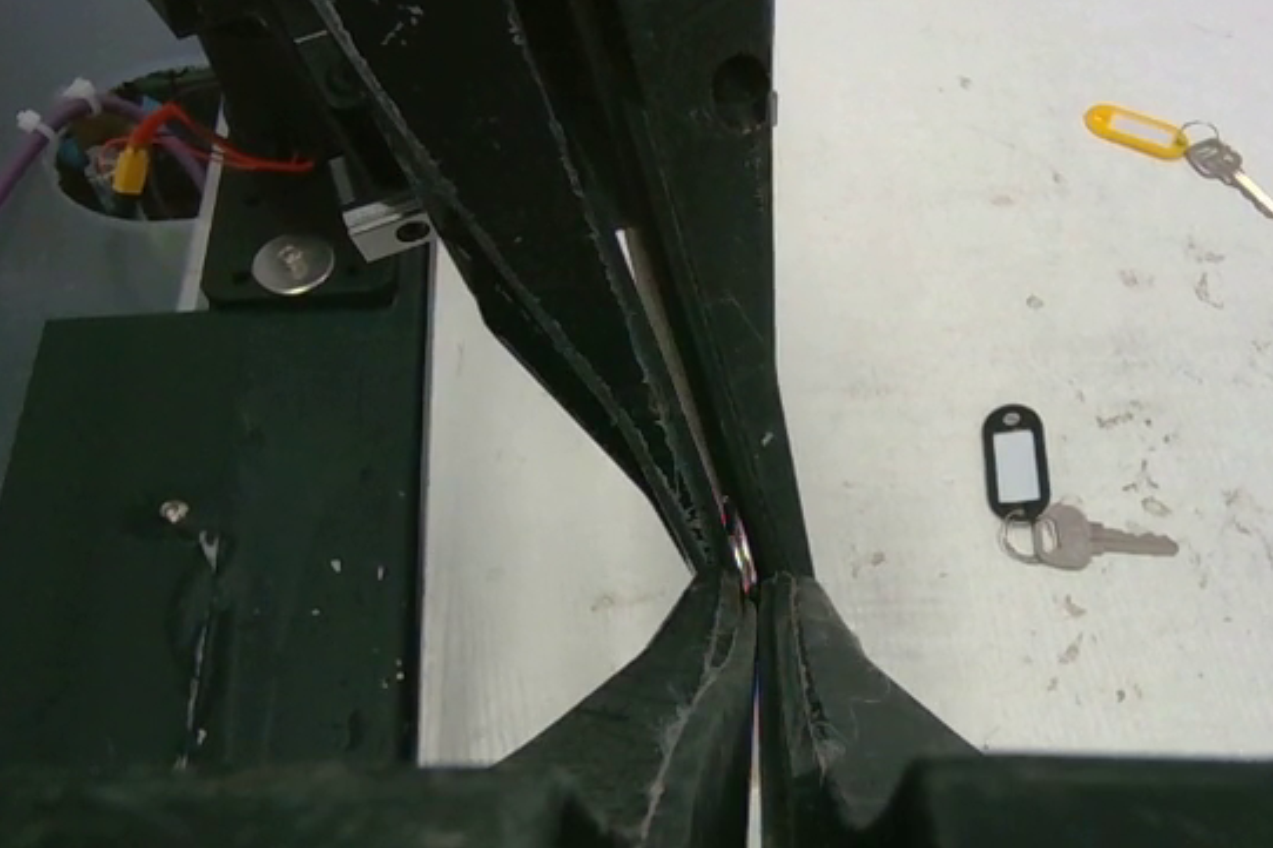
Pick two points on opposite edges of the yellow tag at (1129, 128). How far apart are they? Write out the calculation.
Actual size ≈ 4.9 cm
Opposite edges: (1086, 114), (1186, 148)
Size in pixels = √((1186 - 1086)² + (148 - 114)²) = 106 px
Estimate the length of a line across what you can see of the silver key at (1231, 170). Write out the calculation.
Actual size ≈ 4.4 cm
Opposite edges: (1191, 144), (1271, 197)
Size in pixels = √((1271 - 1191)² + (197 - 144)²) = 96 px
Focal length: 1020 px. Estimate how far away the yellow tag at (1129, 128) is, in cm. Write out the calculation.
Distance from the camera = focal length · actual size / size in pixels = 1020 · 4.9 / 106 = 47.2 cm
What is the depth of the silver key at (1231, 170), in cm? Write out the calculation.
Distance from the camera = focal length · actual size / size in pixels = 1020 · 4.4 / 96 = 46.8 cm
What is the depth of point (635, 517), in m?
0.352
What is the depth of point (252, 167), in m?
0.407
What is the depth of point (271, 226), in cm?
39.6
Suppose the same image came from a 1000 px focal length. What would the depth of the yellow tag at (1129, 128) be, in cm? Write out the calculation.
Distance from the camera = focal length · actual size / size in pixels = 1000 · 4.9 / 106 = 46.2 cm
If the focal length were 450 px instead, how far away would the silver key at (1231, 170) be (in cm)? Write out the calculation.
Distance from the camera = focal length · actual size / size in pixels = 450 · 4.4 / 96 = 20.6 cm
